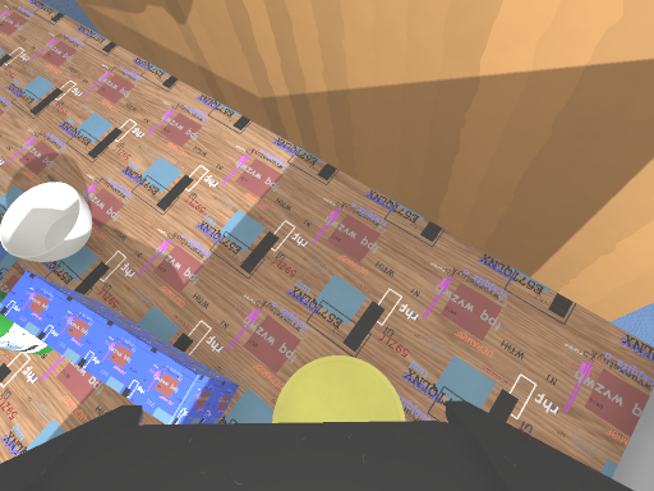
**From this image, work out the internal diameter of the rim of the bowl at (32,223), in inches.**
4.0

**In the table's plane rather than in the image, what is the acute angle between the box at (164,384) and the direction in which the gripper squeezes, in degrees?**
29

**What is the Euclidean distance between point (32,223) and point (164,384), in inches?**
13.8

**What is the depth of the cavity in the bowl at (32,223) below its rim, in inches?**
1.9

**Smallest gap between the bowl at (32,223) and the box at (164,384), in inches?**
2.2

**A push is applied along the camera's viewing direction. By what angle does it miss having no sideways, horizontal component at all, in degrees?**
25

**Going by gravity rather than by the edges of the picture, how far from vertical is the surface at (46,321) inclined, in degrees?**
90

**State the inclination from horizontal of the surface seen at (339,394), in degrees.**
0

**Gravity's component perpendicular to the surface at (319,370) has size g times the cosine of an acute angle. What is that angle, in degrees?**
23

